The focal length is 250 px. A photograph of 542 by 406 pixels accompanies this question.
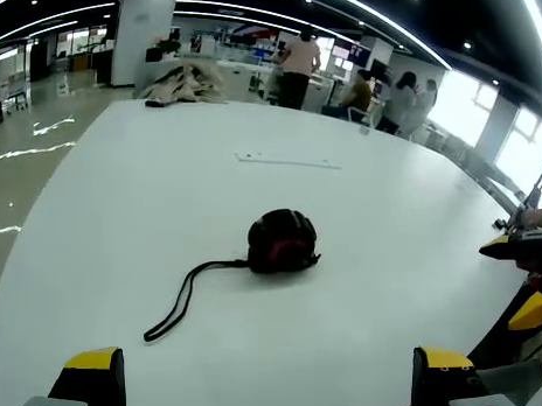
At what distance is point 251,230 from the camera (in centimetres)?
31.8

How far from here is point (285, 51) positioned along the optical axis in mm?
2694

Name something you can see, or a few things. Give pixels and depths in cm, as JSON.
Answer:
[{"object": "tape measure", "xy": [282, 242], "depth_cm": 29.4}]

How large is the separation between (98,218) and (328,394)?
415 mm

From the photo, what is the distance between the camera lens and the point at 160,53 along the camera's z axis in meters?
2.838

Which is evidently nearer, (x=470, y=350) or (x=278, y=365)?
(x=278, y=365)

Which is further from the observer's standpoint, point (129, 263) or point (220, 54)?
point (220, 54)

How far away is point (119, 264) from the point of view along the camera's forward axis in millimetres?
283

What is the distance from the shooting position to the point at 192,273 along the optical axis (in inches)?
11.71

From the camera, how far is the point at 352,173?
0.691 meters

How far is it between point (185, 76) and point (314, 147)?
743 mm

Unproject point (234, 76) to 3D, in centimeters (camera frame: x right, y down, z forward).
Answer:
(-47.2, -162.5, 284.8)

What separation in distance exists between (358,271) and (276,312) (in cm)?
16.4

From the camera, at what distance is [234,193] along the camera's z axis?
46.9 centimetres

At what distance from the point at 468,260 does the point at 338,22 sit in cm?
676.6

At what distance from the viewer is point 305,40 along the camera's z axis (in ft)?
8.277

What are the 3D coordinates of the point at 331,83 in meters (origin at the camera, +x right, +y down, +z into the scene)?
(0.883, -1.839, 3.378)

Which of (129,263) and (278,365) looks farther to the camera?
(129,263)
